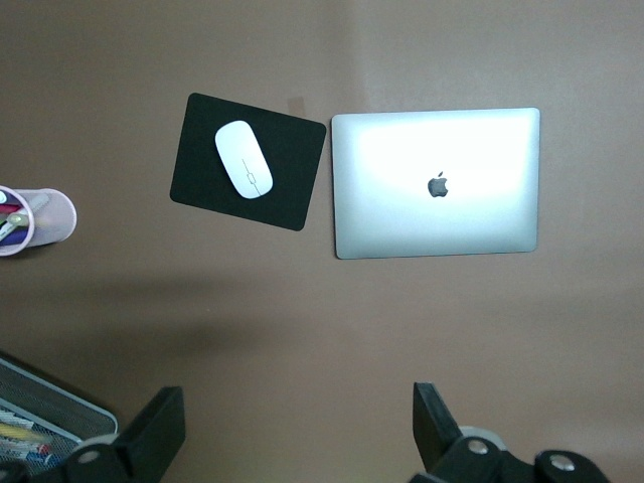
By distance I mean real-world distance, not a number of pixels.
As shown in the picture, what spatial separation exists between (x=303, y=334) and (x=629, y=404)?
0.535 meters

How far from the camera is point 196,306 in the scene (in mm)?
601

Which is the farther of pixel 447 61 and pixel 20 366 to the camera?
pixel 20 366

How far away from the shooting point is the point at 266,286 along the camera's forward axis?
59.8cm

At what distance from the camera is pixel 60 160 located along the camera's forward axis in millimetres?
573

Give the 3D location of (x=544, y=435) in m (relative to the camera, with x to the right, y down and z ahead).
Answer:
(0.357, 0.308, 0.628)

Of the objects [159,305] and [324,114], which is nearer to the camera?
[324,114]

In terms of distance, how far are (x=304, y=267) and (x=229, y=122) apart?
239 mm

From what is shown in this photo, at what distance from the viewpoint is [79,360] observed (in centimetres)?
61.2

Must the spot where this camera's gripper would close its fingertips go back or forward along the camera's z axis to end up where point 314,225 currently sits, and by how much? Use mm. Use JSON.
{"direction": "forward", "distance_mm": 422}

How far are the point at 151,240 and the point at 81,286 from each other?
0.134 m

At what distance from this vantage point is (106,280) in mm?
596

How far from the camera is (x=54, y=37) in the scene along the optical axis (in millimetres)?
551

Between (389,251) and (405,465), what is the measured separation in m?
0.357

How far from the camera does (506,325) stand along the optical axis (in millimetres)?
606

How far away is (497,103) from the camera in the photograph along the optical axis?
56.3 cm

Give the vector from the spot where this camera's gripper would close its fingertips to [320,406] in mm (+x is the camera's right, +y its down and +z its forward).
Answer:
(3, 194, 458)

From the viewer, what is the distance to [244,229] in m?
0.587

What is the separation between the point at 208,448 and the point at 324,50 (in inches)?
25.24

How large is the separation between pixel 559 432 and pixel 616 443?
9.4 cm

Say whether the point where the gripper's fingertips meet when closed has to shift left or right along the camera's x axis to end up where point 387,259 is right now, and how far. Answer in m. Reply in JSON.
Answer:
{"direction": "right", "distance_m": 0.105}

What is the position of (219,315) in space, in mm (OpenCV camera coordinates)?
(-163, 108, 603)

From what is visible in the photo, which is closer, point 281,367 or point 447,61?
point 447,61

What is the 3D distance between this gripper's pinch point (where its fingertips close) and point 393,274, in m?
0.447

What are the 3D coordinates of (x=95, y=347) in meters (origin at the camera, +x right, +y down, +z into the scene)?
(-0.362, 0.160, 0.609)
